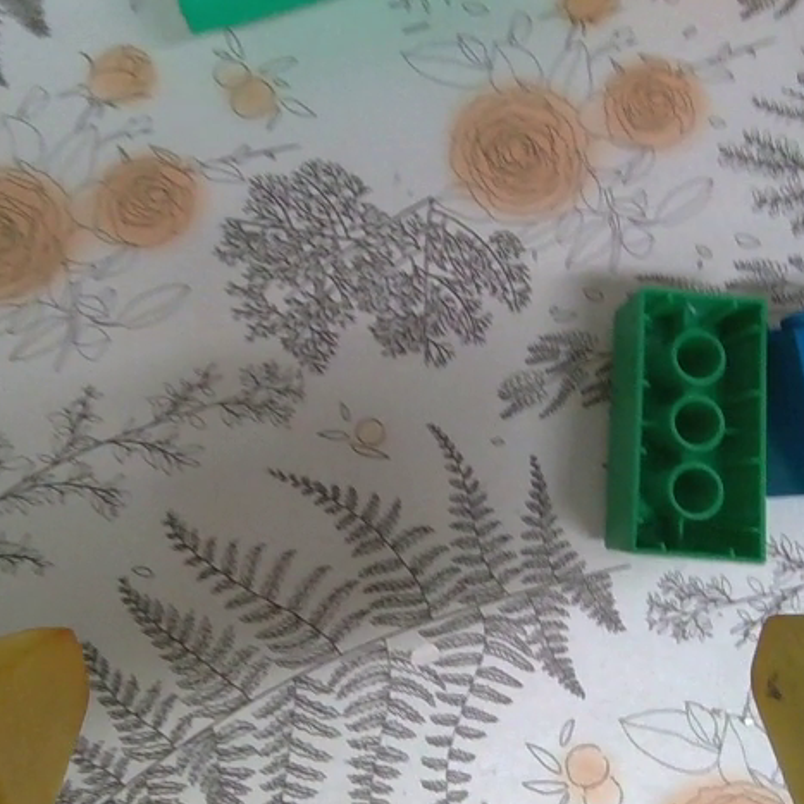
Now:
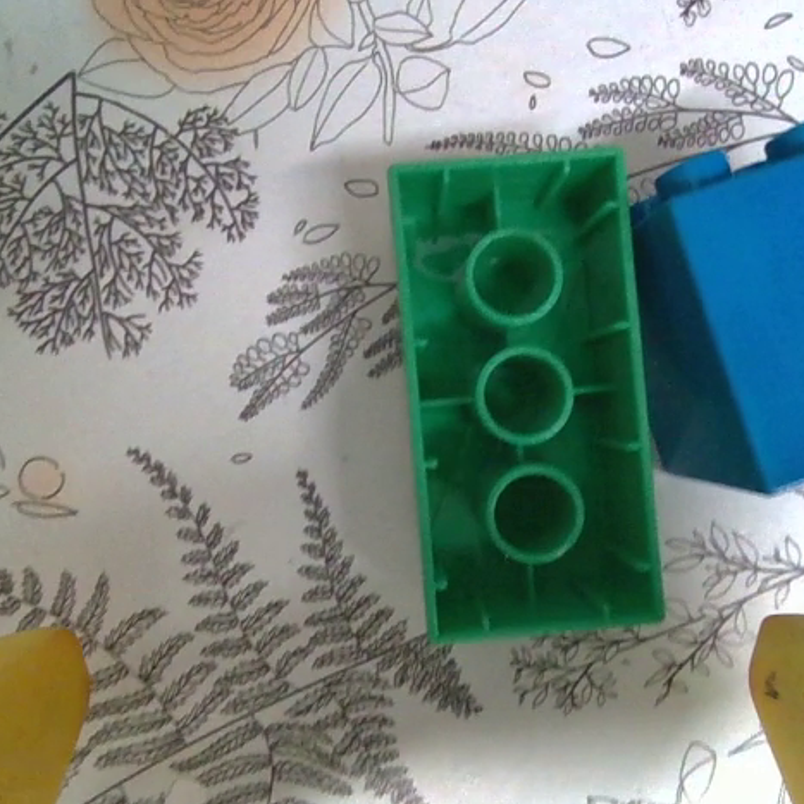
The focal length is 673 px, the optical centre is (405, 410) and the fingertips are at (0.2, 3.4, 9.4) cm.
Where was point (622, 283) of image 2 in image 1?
[758, 371]
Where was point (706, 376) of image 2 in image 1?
[801, 429]
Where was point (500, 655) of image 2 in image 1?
[640, 594]
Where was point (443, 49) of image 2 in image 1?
[650, 224]
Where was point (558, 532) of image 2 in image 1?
[706, 504]
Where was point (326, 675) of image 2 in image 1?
[529, 588]
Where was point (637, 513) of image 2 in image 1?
[753, 501]
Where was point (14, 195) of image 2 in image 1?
[384, 260]
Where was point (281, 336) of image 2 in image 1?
[533, 372]
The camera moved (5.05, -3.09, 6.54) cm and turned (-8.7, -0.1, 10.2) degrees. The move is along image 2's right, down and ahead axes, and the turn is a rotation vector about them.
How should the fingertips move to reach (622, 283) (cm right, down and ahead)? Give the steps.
In image 1: (758, 371)
Lens distortion: small
With the camera's turn undone = (758, 371) rotated by (8.7, 0.1, -10.2) degrees = (747, 203)
Parallax in x = 747 − 622 = 125 px
Pixels from centre = 747 − 405 = 342 px
Depth = (focal length × move right − pixels from centre × move ahead) / parallax = (673 × 5.05 − 342 × 6.54) / 125 = (3398.65 − 2236.68) / 125 = 1161.97 / 125 = 9.3 cm
Right of the camera = (x − centre x) × depth / focal length = (622 − 405) × 9.3 / 673 = 3.0 cm
Down from the camera = (y − centre y) × depth / focal length = (283 − 410) × 9.3 / 673 = -1.8 cm
From the fingertips = (right, down, depth) − fingertips = (3.0, -1.8, 9.3) − (0.2, 3.4, 9.4) = (2.8, -5.2, -0.1) cm
Between the fingers? no
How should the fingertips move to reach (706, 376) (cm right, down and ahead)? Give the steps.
In image 1: (801, 429)
Lens distortion: small
With the camera's turn undone = (801, 429) rotated by (8.7, 0.1, -10.2) degrees = (797, 255)
Parallax in y = 255 − 376 = -121 px
Pixels from centre = 255 − 410 = -155 px
Depth = (focal length × move down − pixels from centre × move ahead) / parallax = (673 × (-3.09) − (-155) × 6.54) / (-121) = (-2079.57 − (-1013.7)) / (-121) = -1065.87 / (-121) = 8.8 cm
Right of the camera = (x − centre x) × depth / focal length = (706 − 405) × 8.8 / 673 = 3.9 cm
Down from the camera = (y − centre y) × depth / focal length = (376 − 410) × 8.8 / 673 = -0.4 cm
From the fingertips = (right, down, depth) − fingertips = (3.9, -0.4, 8.8) − (0.2, 3.4, 9.4) = (3.7, -3.8, -0.6) cm
Between the fingers? no
